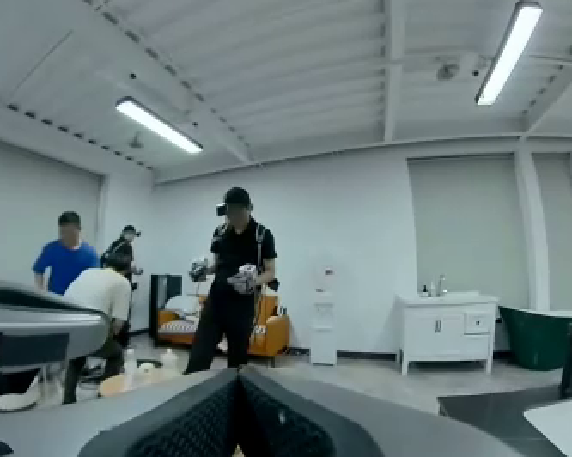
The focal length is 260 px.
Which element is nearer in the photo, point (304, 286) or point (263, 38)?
point (263, 38)

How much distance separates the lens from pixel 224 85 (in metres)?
2.32

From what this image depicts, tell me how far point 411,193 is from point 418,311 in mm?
1430

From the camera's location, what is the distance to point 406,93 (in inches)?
99.12

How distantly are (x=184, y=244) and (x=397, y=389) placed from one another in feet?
11.24

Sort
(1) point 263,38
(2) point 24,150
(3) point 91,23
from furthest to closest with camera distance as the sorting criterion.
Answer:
1. (2) point 24,150
2. (1) point 263,38
3. (3) point 91,23

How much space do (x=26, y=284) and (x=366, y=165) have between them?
180.77 inches

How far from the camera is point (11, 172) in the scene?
2083 mm

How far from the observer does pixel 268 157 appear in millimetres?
3583

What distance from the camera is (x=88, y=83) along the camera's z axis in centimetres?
191.4

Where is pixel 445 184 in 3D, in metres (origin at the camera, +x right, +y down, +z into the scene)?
(2.033, -0.564, 3.145)

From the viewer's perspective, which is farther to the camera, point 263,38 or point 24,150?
point 24,150

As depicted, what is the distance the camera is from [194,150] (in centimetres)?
282.5

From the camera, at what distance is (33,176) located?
93.18 inches

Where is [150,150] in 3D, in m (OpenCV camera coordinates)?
(-1.997, -1.213, 3.508)

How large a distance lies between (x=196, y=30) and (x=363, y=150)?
8.063ft

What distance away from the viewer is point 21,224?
2.20 meters

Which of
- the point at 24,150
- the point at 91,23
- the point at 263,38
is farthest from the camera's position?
the point at 24,150

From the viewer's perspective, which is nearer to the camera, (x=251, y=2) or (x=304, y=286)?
(x=251, y=2)

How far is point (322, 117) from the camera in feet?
9.88

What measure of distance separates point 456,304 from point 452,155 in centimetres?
185.0

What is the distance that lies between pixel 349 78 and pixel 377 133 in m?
1.04

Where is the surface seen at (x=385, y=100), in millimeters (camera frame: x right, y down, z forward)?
(1025, -1280, 2492)
